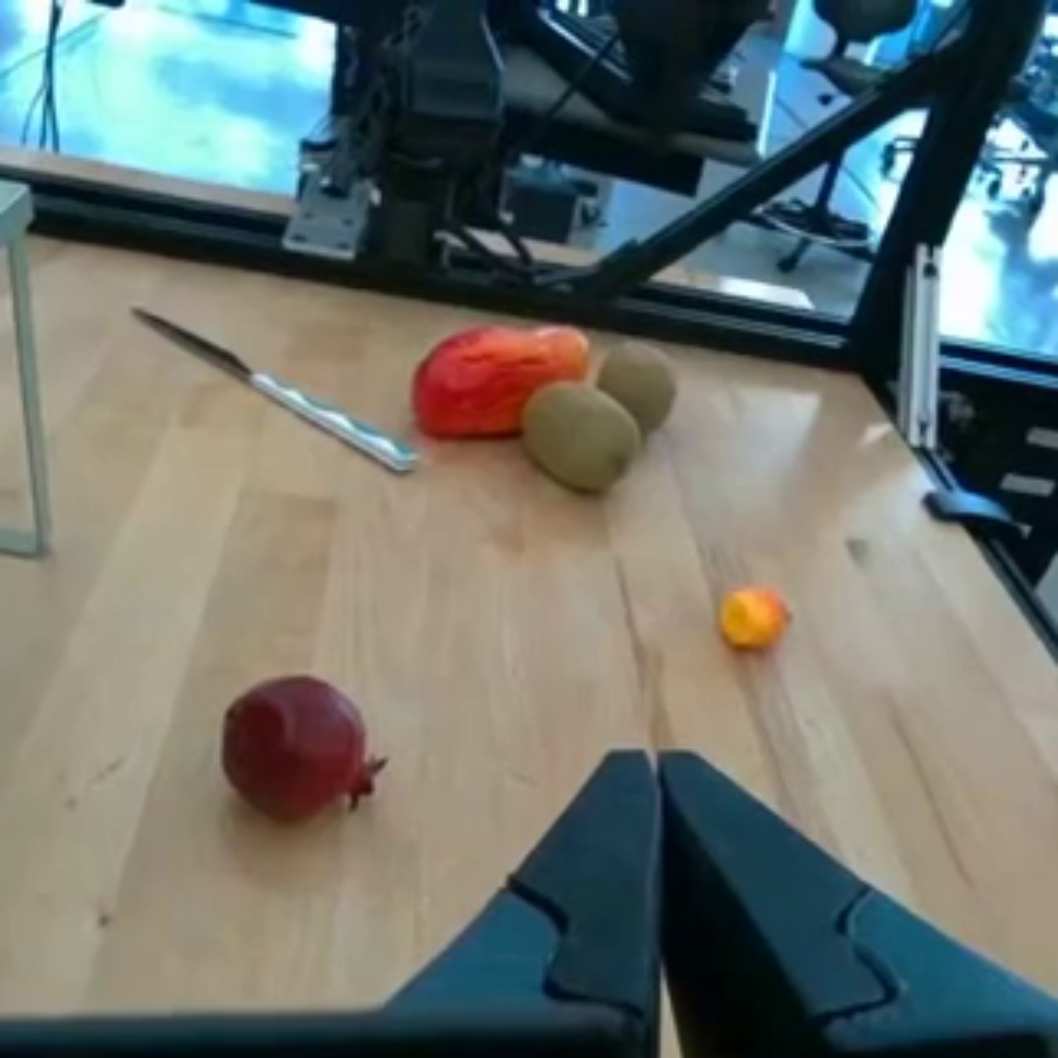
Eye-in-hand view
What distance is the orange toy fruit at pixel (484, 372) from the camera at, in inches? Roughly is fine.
Approx. 23 in
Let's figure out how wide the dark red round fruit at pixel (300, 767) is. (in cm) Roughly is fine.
Approx. 5 cm
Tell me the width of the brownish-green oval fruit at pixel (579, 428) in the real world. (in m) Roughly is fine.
Approx. 0.07 m
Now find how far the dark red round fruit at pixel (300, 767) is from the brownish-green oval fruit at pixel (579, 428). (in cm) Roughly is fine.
Approx. 29 cm
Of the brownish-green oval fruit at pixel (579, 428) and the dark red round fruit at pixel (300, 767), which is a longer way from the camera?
The brownish-green oval fruit
